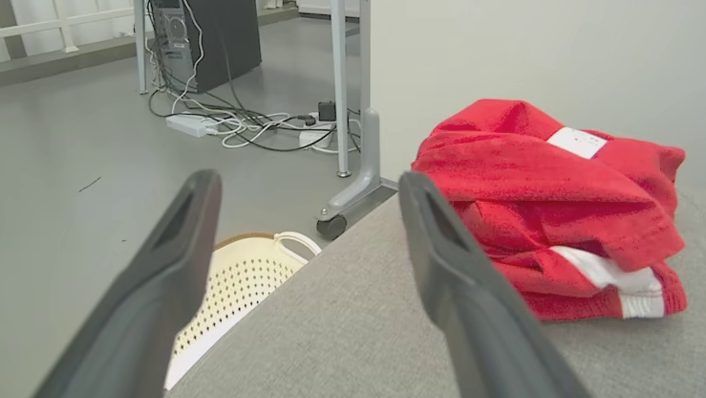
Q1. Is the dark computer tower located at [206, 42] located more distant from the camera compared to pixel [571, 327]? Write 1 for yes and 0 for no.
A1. 1

